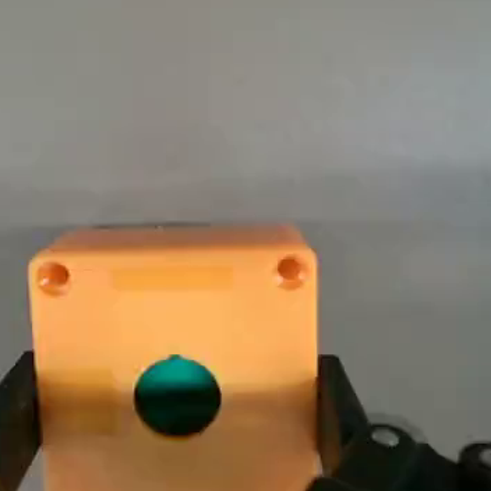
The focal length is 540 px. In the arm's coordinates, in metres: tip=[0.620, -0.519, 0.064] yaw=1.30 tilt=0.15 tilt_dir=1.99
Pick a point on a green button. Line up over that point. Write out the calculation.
Green button: at (177, 395)
Where the gripper would land: (184, 370)
Offset right in the picture: about -0.002 m
Offset up in the picture: about 0.000 m
Picture right, in the arm's axes = (cos(yaw), sin(yaw)) = (cos(1.30), sin(1.30)) = (0.267, 0.964)
Picture up, in the arm's axes = (-sin(yaw), cos(yaw)) = (-0.964, 0.267)
Move = offset right * picture right + offset up * picture up = -0.002 * (0.267, 0.964) + 0.000 * (-0.964, 0.267) = (-0.001, -0.002) m
Goal = tip + move = (0.620, -0.519) + (-0.001, -0.002) = (0.619, -0.521) m
Length of the move = sqrt((-0.001)^2 + (-0.002)^2) = 0.002 m
Already lined up (within 0.02 m)? 0.002 < 0.02, so yes
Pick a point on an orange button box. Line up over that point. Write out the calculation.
Orange button box: at (175, 354)
Where the gripper would land: (184, 370)
Offset right in the picture: about -0.003 m
Offset up in the picture: about 0.012 m
Picture right, in the arm's axes = (cos(yaw), sin(yaw)) = (cos(1.30), sin(1.30)) = (0.267, 0.964)
Picture up, in the arm's axes = (-sin(yaw), cos(yaw)) = (-0.964, 0.267)
Move = offset right * picture right + offset up * picture up = -0.003 * (0.267, 0.964) + 0.012 * (-0.964, 0.267) = (-0.012, 0.000) m
Goal = tip + move = (0.620, -0.519) + (-0.012, 0.000) = (0.608, -0.519) m
Length of the move = sqrt((-0.012)^2 + 0.000^2) = 0.012 m
Already lined up (within 0.02 m)? 0.012 < 0.02, so yes
